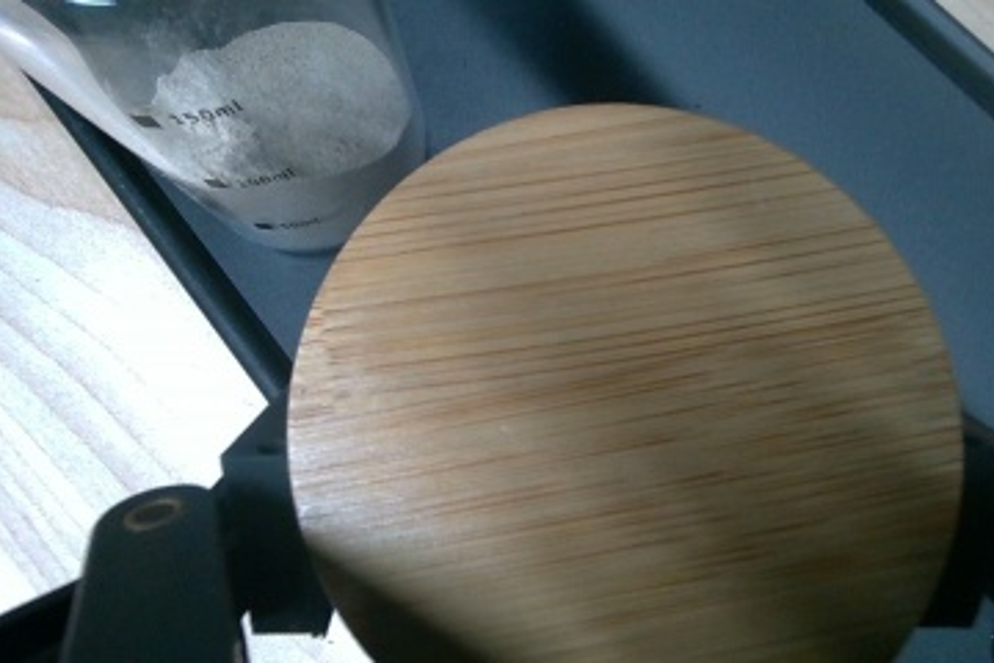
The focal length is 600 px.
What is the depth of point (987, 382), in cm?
14.7
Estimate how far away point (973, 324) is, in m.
0.150
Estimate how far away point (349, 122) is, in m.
0.115
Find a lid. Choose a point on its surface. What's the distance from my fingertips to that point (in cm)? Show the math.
Where the fingertips would meet: pixel (579, 366), depth ≈ 11.2 cm
Lid: pixel (622, 385), depth ≈ 5.6 cm
Ahead = object depth − fingertip depth = 5.6 − 11.2 = -5.6 cm
Right of the fingertips ≈ 0.0 cm
Down from the fingertips ≈ -0.2 cm
Distance = √(ahead² + right² + down²) = √((-5.6)² + 0.0² + (-0.2)²) = 5.6 cm
